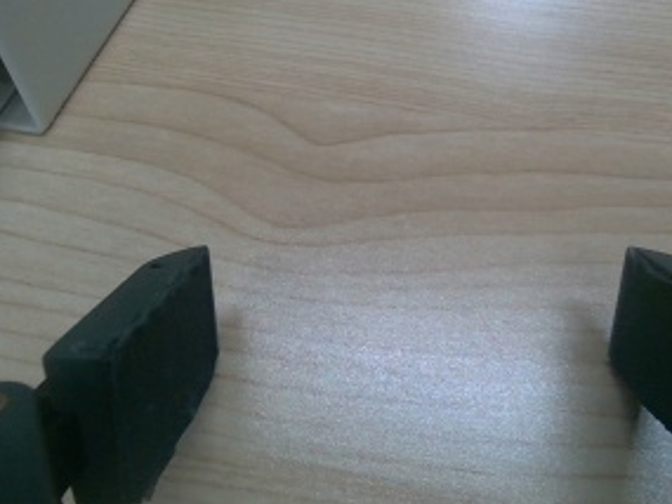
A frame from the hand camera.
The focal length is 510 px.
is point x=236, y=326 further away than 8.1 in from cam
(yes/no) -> No
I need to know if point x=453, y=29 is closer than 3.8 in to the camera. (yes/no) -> No
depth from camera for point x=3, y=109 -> About 5.2 in
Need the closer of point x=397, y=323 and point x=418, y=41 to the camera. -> Point x=397, y=323
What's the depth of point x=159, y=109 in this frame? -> About 5.4 in
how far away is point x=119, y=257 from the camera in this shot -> About 4.6 in
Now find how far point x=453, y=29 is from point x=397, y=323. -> About 3.6 in
